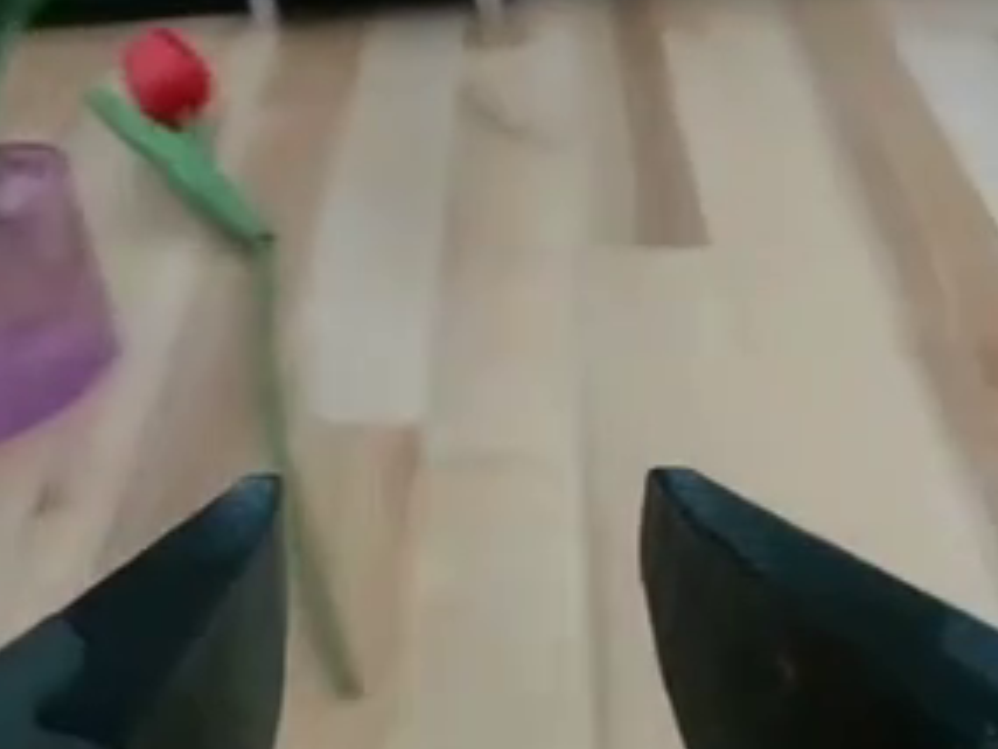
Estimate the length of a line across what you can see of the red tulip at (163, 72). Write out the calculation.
True span ≈ 4.1 cm
Endpoints: (131, 40), (200, 109)
Span in pixels = √((200 − 131)² + (109 − 40)²) = 98 px
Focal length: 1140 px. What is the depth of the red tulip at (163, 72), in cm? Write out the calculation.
Depth = focal length × true span / span in pixels = 1140 × 4.1 / 98 = 47.7 cm
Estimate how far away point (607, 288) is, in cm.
35.8
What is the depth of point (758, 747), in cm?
8.2
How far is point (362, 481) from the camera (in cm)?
30.6
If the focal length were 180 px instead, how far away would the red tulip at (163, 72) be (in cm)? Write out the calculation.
Depth = focal length × true span / span in pixels = 180 × 4.1 / 98 = 7.5 cm
